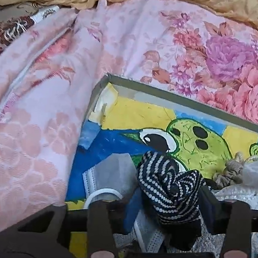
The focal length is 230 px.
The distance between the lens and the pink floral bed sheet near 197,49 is 40.1 cm.
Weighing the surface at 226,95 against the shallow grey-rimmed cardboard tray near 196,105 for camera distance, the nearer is the shallow grey-rimmed cardboard tray near 196,105.
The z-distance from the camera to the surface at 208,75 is 38.8 cm.
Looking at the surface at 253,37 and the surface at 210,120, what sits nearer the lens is the surface at 210,120.
